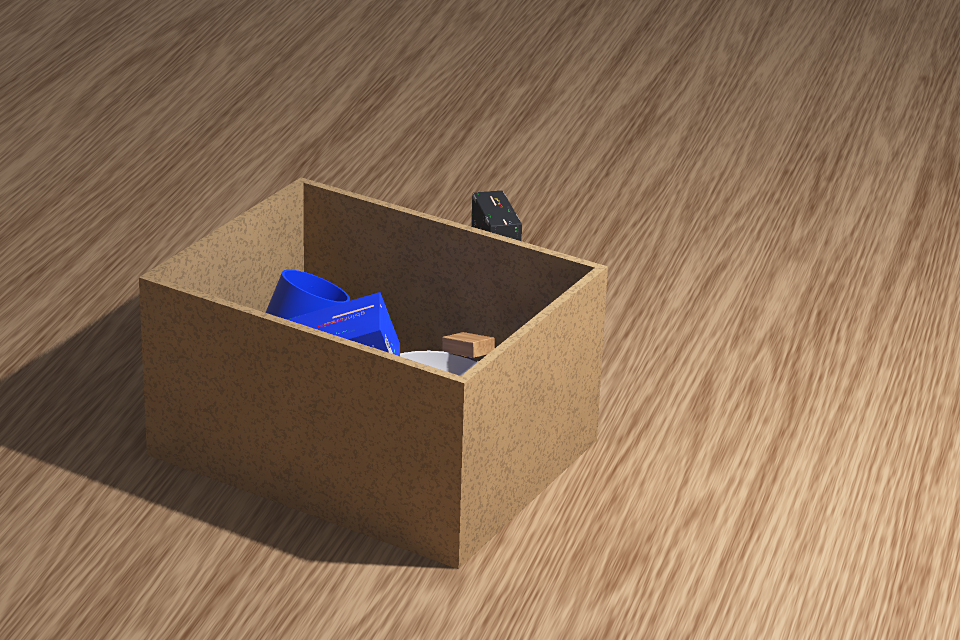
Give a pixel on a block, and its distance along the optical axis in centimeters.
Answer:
(468, 344), 249.3 centimeters

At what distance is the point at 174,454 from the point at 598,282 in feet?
1.632

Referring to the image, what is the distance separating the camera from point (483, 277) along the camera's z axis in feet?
8.411

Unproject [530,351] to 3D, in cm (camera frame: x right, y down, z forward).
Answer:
(5.2, 3.2, 236.8)

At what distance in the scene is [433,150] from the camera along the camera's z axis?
10.706 ft

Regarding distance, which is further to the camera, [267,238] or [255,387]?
[267,238]

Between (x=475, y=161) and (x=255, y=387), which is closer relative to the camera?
(x=255, y=387)

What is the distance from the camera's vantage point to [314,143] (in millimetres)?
3272

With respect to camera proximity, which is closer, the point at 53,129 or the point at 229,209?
the point at 229,209

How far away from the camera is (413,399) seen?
7.535 ft

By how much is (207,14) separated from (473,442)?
1.579 meters

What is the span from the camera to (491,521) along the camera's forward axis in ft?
7.867

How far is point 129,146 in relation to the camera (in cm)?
324.4

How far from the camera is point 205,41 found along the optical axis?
3597mm

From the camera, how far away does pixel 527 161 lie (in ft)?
10.630

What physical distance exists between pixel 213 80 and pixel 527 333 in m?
1.256

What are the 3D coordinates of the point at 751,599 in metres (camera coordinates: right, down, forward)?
(0.274, 0.282, 2.328)

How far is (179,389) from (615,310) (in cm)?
63.5
